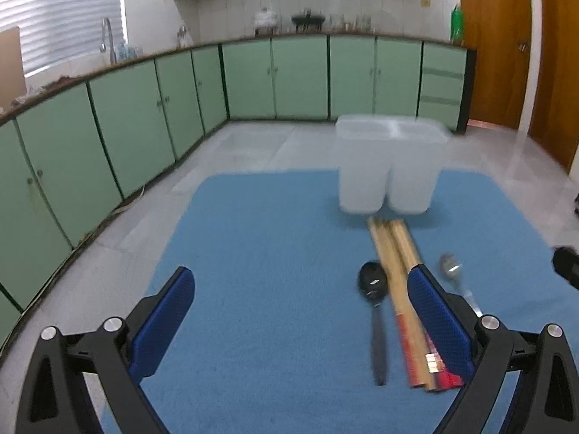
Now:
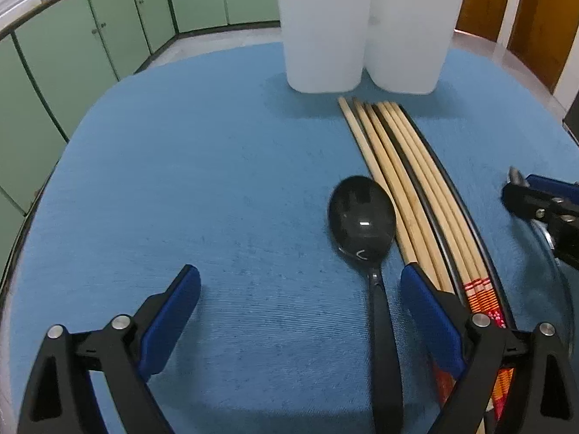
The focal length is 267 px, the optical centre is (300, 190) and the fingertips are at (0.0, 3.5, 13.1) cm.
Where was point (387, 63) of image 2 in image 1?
[398, 194]
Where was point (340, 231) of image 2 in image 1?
[362, 285]
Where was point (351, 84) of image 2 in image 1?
[376, 207]
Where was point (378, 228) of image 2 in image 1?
[379, 284]
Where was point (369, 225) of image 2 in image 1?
[376, 282]
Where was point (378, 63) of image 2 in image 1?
[393, 194]
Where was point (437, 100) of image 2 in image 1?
[430, 216]
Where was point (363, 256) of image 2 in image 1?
[372, 295]
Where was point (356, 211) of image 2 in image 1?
[371, 275]
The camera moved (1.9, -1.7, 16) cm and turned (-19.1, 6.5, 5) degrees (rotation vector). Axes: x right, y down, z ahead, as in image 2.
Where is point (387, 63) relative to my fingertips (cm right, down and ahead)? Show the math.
Match in image 1: (398, 194)
Lens distortion: too large to triangulate
Estimated depth ≈ 20.3 cm
Right of the camera ≈ 7.5 cm
Down from the camera ≈ -11.1 cm
From the fingertips = (right, down, depth) - fingertips = (7.5, -11.1, 20.3) - (0.0, 3.5, 13.1) = (7.5, -14.6, 7.2) cm
Would the fingertips close on that exact spot? no
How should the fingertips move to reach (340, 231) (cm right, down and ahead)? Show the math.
Match in image 1: (362, 285)
Lens distortion: too large to triangulate
Estimated depth ≈ 13.1 cm
Right of the camera = (x - centre x) · depth / focal length = (340 - 300) · 13.1 / 267 = 2.0 cm
Down from the camera = (y - centre y) · depth / focal length = (231 - 190) · 13.1 / 267 = 2.0 cm
From the fingertips = (right, down, depth) - fingertips = (2.0, 2.0, 13.1) - (0.0, 3.5, 13.1) = (2.0, -1.5, 0.0) cm
Would the fingertips close on that exact spot? maybe
